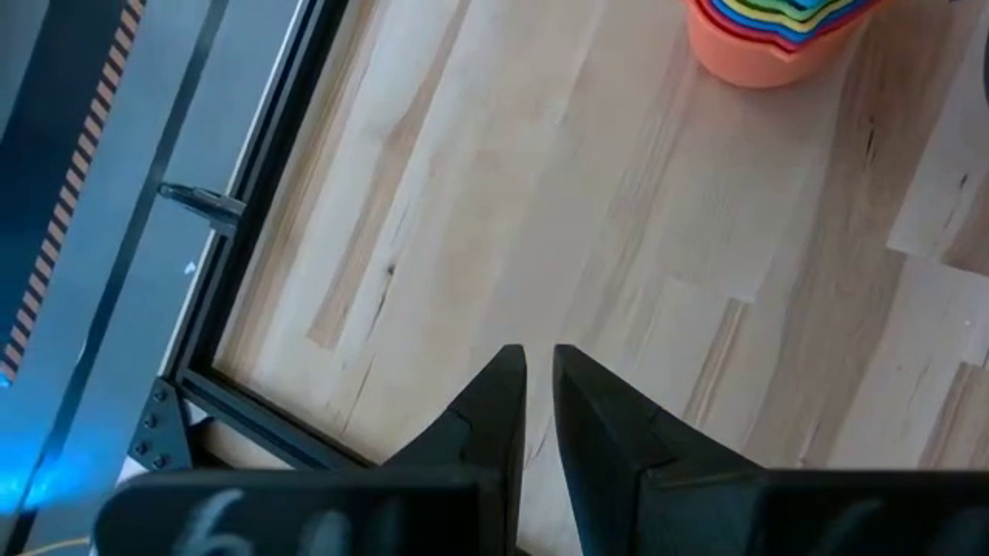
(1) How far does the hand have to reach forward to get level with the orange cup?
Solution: 16.4 centimetres
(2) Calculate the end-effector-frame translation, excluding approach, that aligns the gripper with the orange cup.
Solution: right: 11.2 centimetres, up: 7.3 centimetres
